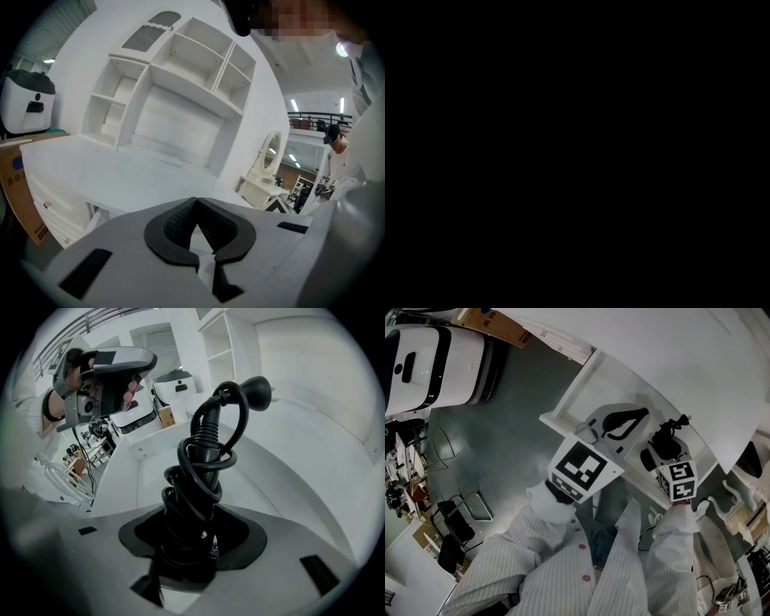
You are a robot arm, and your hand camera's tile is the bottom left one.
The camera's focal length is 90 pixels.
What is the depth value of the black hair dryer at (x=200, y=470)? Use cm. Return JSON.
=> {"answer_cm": 8.4}
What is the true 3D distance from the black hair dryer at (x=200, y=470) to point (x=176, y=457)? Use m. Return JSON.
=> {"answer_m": 0.240}
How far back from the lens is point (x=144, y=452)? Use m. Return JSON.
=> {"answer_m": 0.323}
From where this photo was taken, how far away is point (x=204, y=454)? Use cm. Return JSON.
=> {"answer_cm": 9.0}
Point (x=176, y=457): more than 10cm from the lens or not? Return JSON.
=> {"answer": true}
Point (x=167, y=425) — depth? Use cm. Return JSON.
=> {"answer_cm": 90.7}
